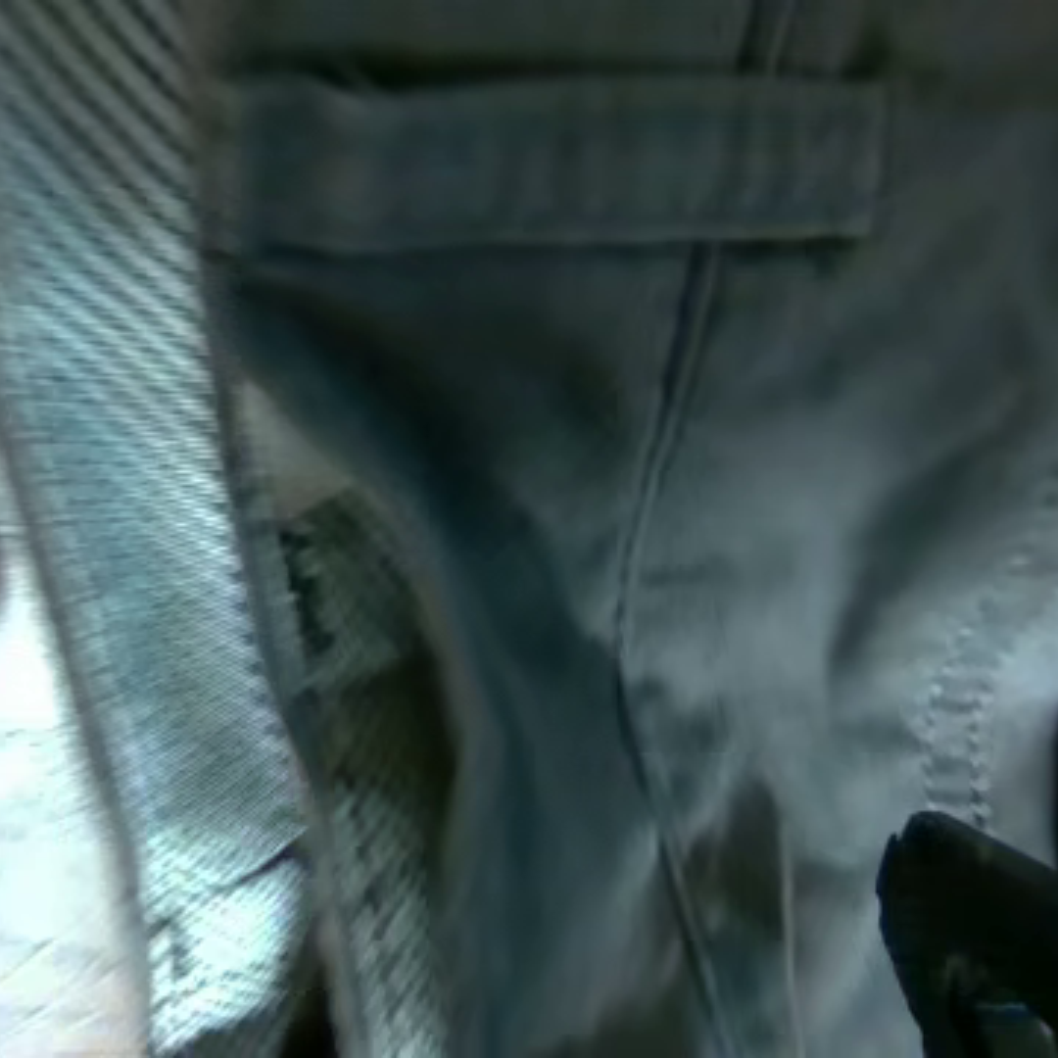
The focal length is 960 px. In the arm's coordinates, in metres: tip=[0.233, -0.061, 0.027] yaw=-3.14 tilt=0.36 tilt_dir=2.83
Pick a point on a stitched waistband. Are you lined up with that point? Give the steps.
Stitched waistband: pixel (562, 160)
Spot straight below the gripper: (329, 629)
Offset right in the picture ≈ 0.028 m
Offset up in the picture ≈ 0.058 m
Picture right, in the arm's axes = (cos(yaw), sin(yaw)) = (cos(-3.14), sin(-3.14)) = (-1.000, -0.002)
Picture up, in the arm's axes = (-sin(yaw), cos(yaw)) = (0.002, -1.000)
Move = offset right × picture right + offset up × picture up = 0.028 × (-1.000, -0.002) + 0.058 × (0.002, -1.000) = (-0.028, -0.058) m
Goal = tip + move = (0.233, -0.061) + (-0.028, -0.058) = (0.205, -0.119) m
Distance to move = √((-0.028)² + (-0.058)²) = 0.064 m
Lined up (within 0.02 m)? 0.064 ≥ 0.02, so no
